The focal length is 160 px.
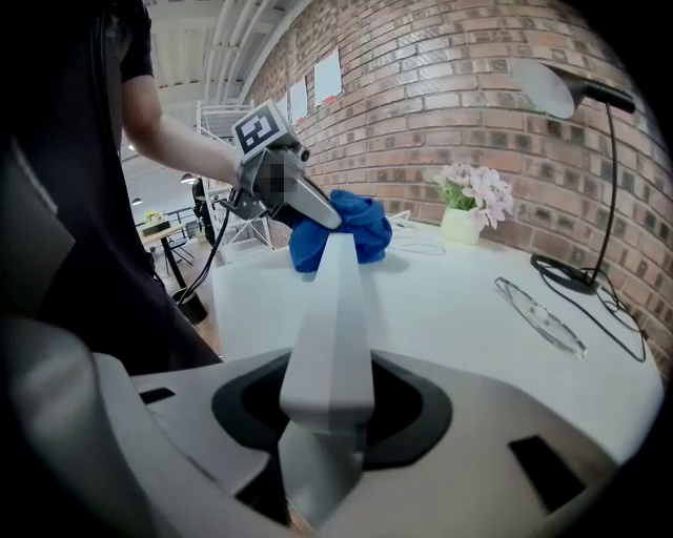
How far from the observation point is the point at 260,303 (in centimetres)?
16.9

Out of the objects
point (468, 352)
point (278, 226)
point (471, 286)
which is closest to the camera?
point (468, 352)

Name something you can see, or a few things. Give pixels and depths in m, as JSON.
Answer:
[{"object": "cloth", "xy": [371, 233], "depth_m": 0.207}]

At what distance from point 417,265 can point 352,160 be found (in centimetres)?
62.2

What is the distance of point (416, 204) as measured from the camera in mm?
499

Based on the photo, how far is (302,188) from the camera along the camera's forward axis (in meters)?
0.172

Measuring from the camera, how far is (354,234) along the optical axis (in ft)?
0.668

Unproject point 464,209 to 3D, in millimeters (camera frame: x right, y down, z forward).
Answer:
(309, -137, 305)

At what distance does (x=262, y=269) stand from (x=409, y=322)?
22.1cm

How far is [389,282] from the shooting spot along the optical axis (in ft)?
0.658

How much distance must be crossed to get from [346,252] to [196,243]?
15.974ft

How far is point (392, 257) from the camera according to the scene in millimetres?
266

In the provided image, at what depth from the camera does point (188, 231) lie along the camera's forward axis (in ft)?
10.554

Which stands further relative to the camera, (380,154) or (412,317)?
(380,154)

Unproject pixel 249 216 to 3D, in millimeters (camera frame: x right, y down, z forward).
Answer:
(-120, -70, 203)

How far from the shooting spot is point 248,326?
138 millimetres

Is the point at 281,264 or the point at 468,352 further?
the point at 281,264

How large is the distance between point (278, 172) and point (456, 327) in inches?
9.96
